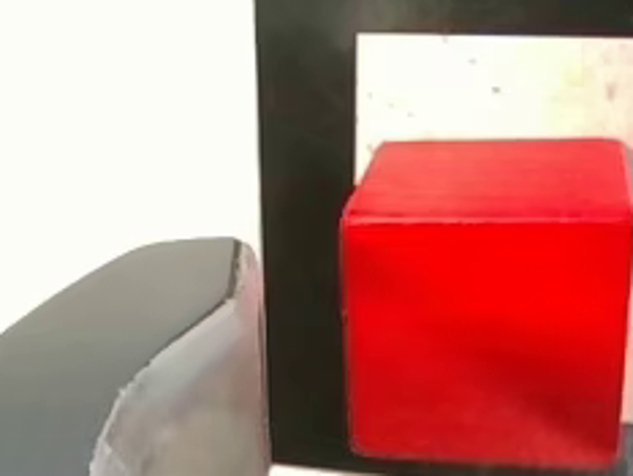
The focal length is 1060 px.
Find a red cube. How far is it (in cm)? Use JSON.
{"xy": [482, 246], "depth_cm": 14.9}
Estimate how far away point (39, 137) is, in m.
0.204
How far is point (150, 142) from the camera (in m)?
0.199
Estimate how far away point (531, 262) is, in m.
0.149
